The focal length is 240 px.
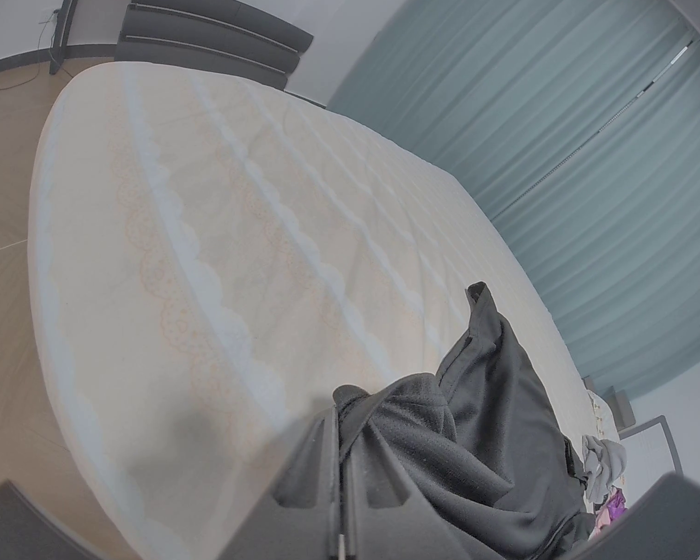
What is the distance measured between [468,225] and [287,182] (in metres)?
0.54

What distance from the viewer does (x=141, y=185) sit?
110mm

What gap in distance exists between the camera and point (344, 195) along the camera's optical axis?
240mm

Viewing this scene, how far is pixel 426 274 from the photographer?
0.25 meters

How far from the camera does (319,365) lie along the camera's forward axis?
12.2 centimetres

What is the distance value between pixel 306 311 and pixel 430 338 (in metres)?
0.11

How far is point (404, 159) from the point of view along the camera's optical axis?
58.6 centimetres

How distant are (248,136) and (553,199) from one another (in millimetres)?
1632

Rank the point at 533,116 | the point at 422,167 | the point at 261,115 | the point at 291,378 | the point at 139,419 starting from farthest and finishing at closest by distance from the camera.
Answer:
the point at 533,116 > the point at 422,167 > the point at 261,115 > the point at 291,378 > the point at 139,419

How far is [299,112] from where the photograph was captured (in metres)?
0.31

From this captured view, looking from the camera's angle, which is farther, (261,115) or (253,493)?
(261,115)

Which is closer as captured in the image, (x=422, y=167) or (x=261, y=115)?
(x=261, y=115)

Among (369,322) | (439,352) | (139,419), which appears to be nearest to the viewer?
(139,419)

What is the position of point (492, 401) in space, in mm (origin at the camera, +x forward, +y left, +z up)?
(186, -133, -110)

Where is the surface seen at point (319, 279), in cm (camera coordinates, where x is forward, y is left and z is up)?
(15.7, 2.0, 0.1)

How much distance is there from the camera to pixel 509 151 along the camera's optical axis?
1.21m

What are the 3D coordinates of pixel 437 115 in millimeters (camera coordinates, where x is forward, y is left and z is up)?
(1403, -602, 1128)

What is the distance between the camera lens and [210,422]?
0.08 meters

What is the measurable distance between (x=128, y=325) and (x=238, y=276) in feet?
0.20

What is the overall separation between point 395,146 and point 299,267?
61.7 cm

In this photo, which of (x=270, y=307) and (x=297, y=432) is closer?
(x=297, y=432)

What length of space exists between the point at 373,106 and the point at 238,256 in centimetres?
206.0

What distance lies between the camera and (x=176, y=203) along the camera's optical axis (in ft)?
0.39
